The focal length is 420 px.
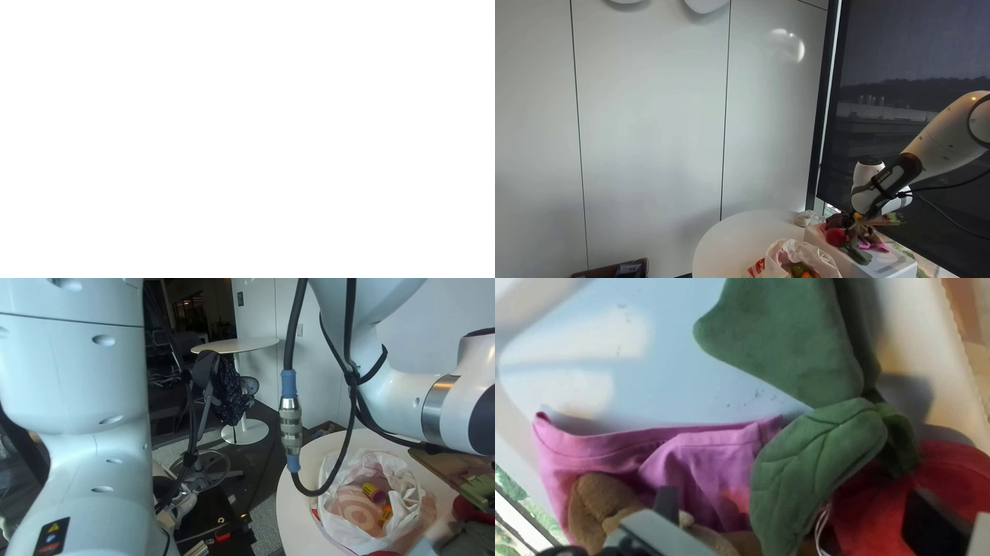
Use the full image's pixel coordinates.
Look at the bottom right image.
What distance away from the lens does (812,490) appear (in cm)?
17.6

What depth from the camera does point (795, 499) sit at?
0.179 meters

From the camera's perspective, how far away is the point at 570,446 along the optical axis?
0.766 ft

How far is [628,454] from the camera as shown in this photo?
24.4 cm

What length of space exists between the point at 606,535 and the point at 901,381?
0.556ft

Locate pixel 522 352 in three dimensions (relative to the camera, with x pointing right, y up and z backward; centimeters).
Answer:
(-12.2, 3.5, -22.8)

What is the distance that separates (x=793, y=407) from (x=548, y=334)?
0.138 m

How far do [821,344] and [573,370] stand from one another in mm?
139

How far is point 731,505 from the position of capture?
0.787ft

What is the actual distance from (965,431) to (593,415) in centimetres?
20.3

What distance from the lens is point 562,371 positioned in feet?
0.762

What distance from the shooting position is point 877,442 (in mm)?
172

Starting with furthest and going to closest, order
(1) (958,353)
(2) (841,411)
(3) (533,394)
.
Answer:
(3) (533,394)
(1) (958,353)
(2) (841,411)

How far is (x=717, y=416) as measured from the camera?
24.2 centimetres

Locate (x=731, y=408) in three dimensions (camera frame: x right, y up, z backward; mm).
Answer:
(-7, 4, -239)

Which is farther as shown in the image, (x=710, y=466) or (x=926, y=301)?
(x=710, y=466)

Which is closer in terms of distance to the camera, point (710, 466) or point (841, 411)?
point (841, 411)

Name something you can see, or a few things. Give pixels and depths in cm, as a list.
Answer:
- pink cloth (687,462): 24.0 cm
- brown plush (597,502): 22.6 cm
- red round plush (884,525): 19.1 cm
